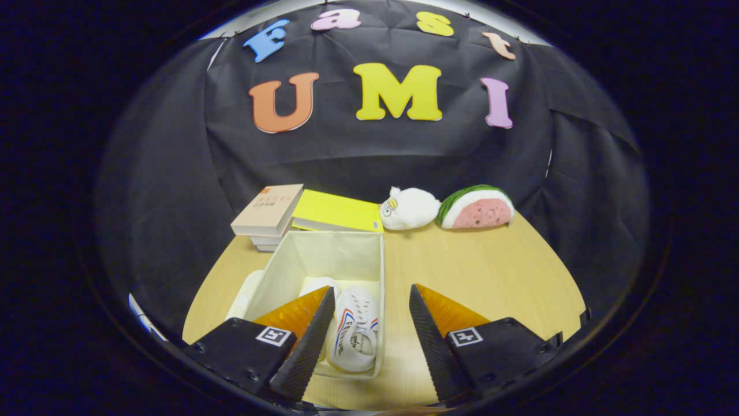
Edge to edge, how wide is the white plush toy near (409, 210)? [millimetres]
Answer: Close to 180 millimetres.
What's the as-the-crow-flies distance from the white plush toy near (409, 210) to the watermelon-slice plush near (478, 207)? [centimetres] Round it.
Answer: About 23 centimetres, straight-line.
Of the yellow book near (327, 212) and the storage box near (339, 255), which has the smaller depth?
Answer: Going with the storage box.
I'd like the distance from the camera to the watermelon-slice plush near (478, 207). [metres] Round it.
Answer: It's 0.52 metres away.
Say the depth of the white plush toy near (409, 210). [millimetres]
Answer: I'd say 531 millimetres.
